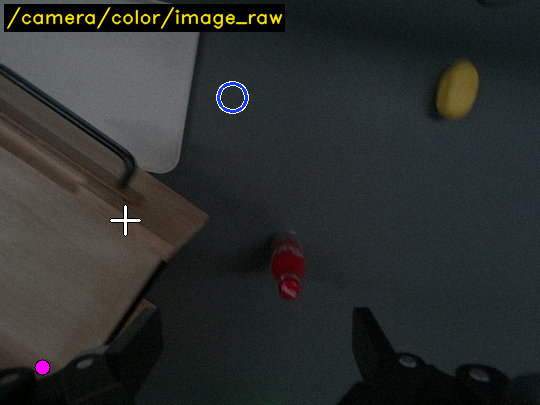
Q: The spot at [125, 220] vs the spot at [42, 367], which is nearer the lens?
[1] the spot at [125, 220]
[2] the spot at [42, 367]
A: 1
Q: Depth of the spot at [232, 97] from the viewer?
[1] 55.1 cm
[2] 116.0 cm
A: 1
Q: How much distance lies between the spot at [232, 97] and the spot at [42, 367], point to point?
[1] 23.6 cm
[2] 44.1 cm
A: 2
